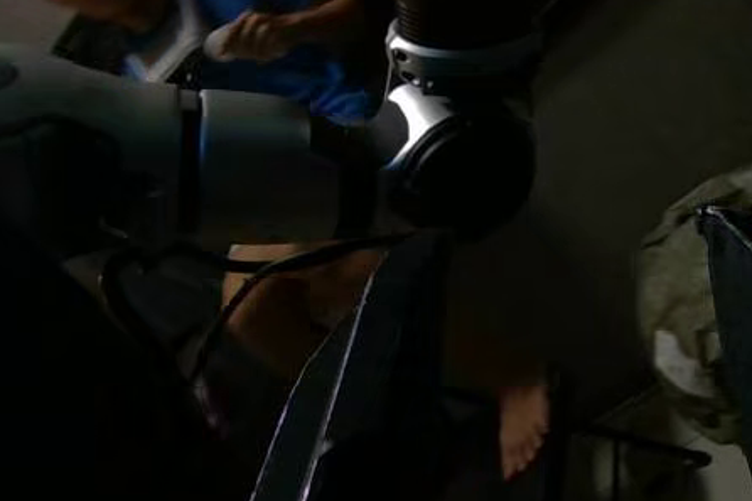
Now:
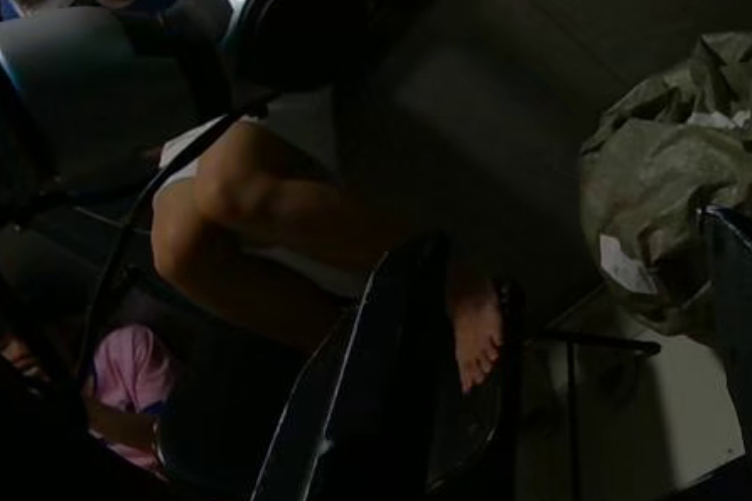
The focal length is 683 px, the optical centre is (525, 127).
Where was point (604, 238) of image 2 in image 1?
[660, 334]
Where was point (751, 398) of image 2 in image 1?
on the gripper
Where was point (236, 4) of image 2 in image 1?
moved
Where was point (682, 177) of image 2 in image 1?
hidden
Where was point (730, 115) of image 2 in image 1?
out of view
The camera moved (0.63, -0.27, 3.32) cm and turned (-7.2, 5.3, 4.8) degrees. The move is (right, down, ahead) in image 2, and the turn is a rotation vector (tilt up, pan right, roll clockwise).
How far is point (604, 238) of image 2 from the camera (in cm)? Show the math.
Same point in image 1: (660, 334)
Lens distortion: small
Without the rotation = (660, 334) rotated by (7.2, -5.3, -4.8) degrees = (605, 232)
Disparity in y = 232 - 238 = -6 px, too small to triangulate
Depth: about 105.6 cm
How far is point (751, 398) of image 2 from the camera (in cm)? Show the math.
Same point in image 1: it moves with the camera, so can't triangulate
Depth: about 8.6 cm
